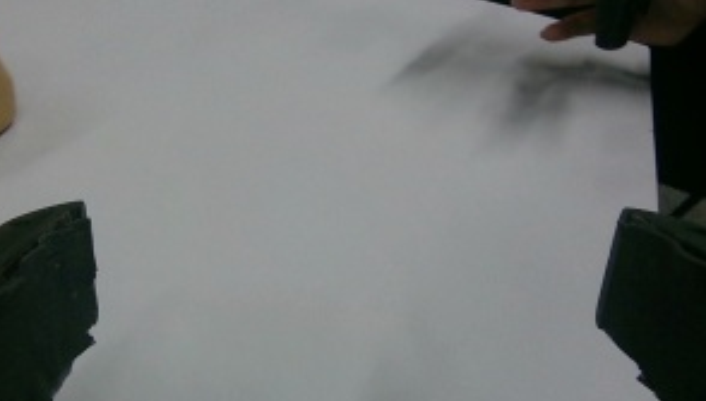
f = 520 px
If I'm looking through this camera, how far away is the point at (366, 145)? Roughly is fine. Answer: 310mm
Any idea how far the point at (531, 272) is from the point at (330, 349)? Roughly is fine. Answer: 109mm
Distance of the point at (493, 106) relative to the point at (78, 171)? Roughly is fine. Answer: 275mm
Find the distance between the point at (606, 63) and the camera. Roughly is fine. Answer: 491mm
